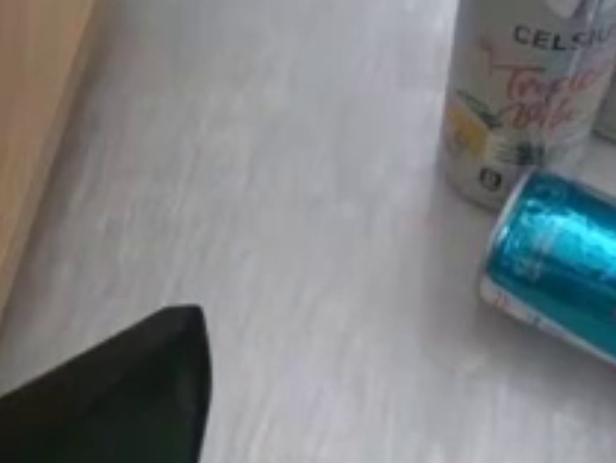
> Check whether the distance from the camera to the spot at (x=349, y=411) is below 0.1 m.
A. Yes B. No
B
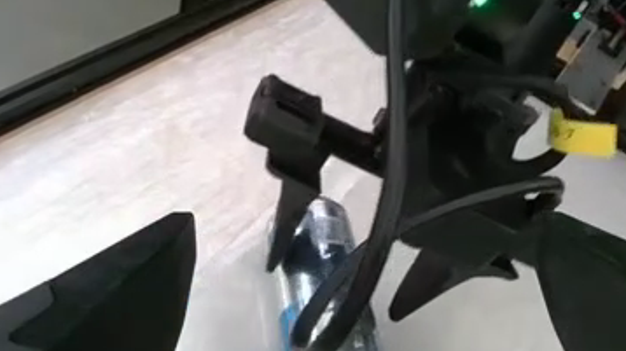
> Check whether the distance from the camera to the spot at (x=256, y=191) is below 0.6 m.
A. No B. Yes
B
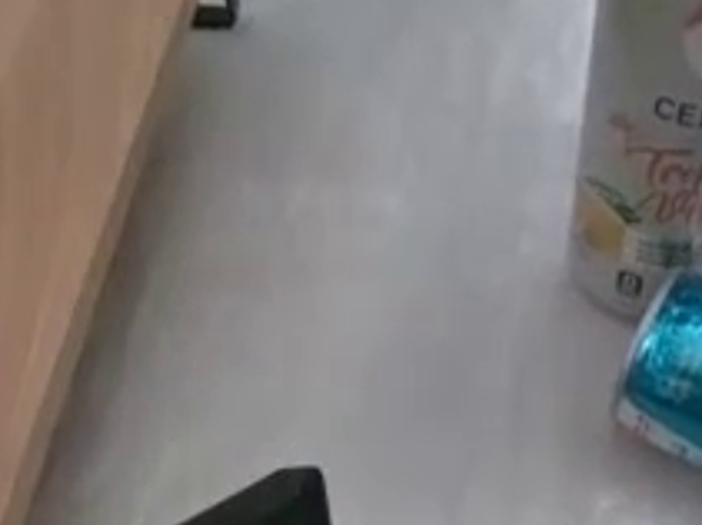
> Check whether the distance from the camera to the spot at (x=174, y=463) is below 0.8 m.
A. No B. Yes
B
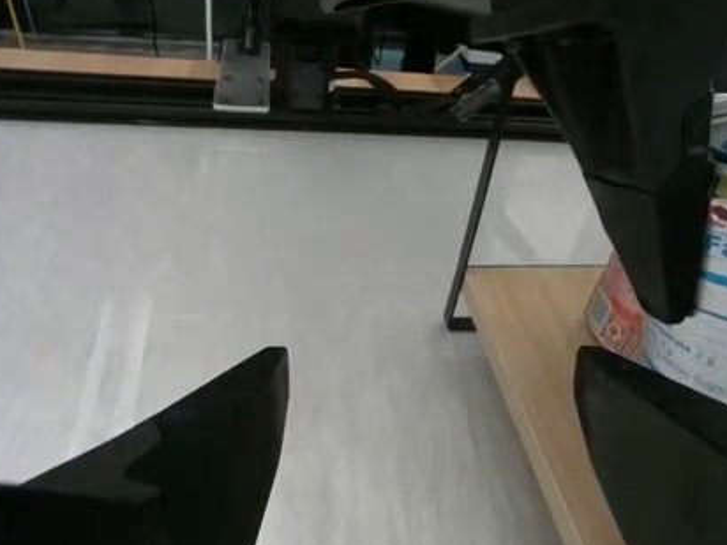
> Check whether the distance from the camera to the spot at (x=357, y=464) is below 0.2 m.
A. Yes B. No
B
